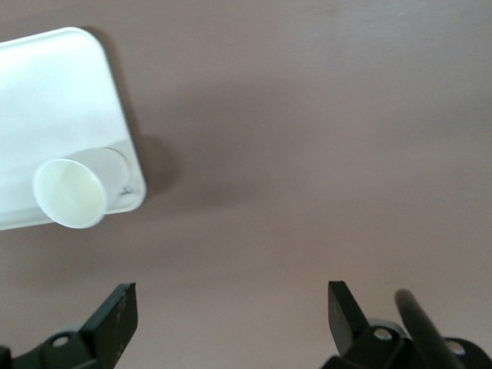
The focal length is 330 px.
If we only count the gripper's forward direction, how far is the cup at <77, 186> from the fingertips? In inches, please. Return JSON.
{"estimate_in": 6.9}

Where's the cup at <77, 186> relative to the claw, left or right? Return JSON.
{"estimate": "left"}

